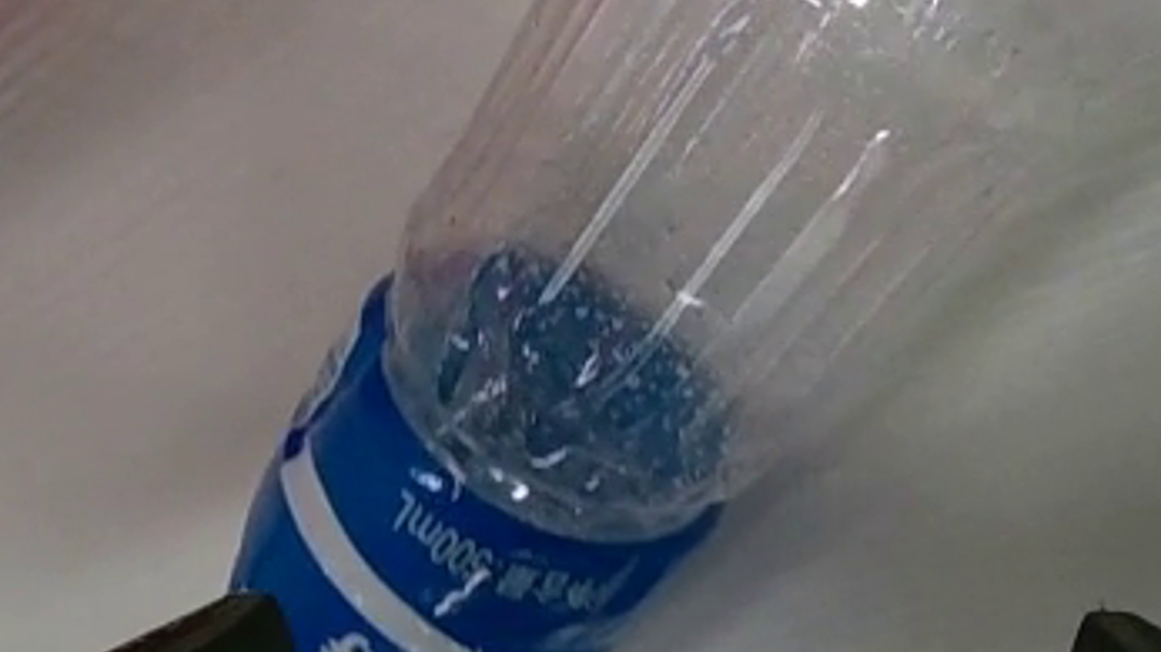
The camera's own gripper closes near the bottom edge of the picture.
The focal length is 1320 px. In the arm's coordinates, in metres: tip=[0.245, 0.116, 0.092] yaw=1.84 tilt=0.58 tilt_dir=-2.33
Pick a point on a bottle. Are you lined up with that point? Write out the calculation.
Bottle: pixel (824, 28)
Spot straight below the gripper: (847, 428)
Offset right in the image ~ -0.006 m
Offset up in the image ~ 0.063 m
Image right, in the arm's axes = (cos(yaw), sin(yaw)) = (cos(1.84), sin(1.84)) = (-0.266, 0.964)
Image up, in the arm's axes = (-sin(yaw), cos(yaw)) = (-0.964, -0.266)
Move = offset right * image right + offset up * image up = -0.006 * (-0.266, 0.964) + 0.063 * (-0.964, -0.266) = (-0.059, -0.023) m
Target = tip + move = (0.245, 0.116) + (-0.059, -0.023) = (0.186, 0.093) m
Length of the move = sqrt((-0.059)**2 + (-0.023)**2) = 0.063 m
Lined up (within 0.02 m)? 0.063 >= 0.02, so no
